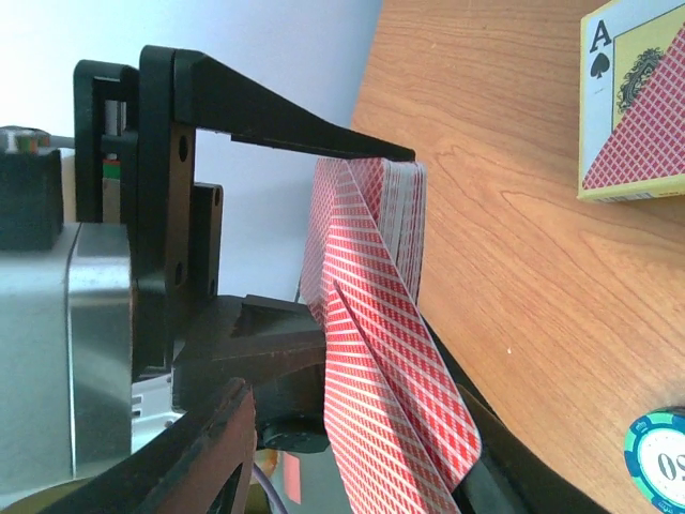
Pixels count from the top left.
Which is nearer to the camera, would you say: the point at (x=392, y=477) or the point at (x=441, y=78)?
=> That would be the point at (x=392, y=477).
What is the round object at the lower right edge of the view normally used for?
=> It is a poker chip, which is normally used to represent money or points when betting in games.
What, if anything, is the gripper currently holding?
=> A deck of playing cards.
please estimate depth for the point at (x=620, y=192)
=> 183mm from the camera.
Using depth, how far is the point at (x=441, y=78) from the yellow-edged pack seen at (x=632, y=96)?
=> About 187mm.
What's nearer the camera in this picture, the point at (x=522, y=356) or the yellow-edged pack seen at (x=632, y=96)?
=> The yellow-edged pack seen at (x=632, y=96) is nearer the lens.
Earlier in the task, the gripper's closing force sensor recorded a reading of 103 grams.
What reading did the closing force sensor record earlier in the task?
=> The closing force sensor recorded a reading of 103 grams.
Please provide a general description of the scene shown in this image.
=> A black and silver robotic gripper holds a stack of red-and-white patterned playing cards, some of which are fanned out of line, above a wood-grain surface. A card box bearing an ace of spades design lies at the upper right, and part of a round blue, green and white chip is visible at the lower right. A pale, plain surface occupies the upper left of the background.
